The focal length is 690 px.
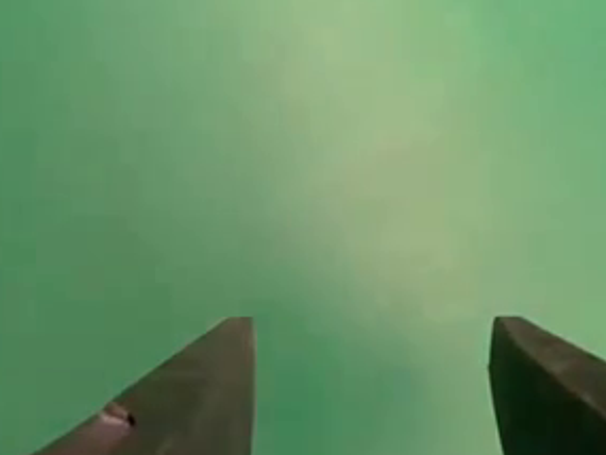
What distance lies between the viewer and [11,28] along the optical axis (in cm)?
17.0

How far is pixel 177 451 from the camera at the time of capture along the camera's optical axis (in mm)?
64

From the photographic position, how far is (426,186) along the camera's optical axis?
17.0 cm

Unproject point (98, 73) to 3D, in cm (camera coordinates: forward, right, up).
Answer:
(17.0, -5.0, 3.8)

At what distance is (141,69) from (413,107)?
0.068 m

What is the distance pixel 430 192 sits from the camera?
17.0 cm

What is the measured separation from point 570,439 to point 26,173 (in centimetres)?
13.6

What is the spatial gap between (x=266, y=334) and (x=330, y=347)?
0.051 feet

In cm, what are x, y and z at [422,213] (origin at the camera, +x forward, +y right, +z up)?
(17.0, 2.9, 0.3)

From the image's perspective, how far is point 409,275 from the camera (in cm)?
16.8

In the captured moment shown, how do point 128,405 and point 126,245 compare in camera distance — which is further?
point 126,245

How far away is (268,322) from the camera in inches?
6.50

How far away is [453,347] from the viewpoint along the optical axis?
16.6 cm

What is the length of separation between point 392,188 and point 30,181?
0.287ft

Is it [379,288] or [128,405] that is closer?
[128,405]

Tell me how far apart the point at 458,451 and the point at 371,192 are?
6.6 cm

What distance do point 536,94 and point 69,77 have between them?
11.7 cm

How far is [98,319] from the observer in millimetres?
163

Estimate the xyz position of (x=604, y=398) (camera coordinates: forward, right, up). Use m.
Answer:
(0.075, 0.033, -0.019)

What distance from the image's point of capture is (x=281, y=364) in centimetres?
16.4

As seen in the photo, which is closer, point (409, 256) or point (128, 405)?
point (128, 405)
